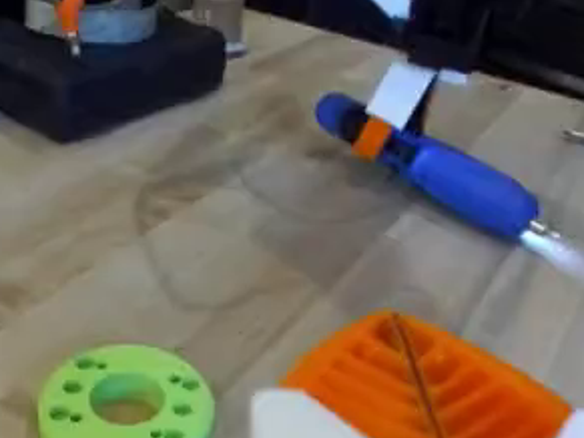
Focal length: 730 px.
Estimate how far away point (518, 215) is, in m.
0.56
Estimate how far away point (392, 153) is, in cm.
59.0
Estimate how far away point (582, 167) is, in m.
0.71
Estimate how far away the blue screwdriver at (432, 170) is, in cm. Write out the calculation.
Real size: about 21.8 cm
Edge pixels: (315, 112), (552, 231)
Apparent size = sqrt((552 - 315)^2 + (231 - 112)^2) = 265 px
Depth = focal length * real size / apparent size = 730 * 21.8 / 265 = 60.1 cm
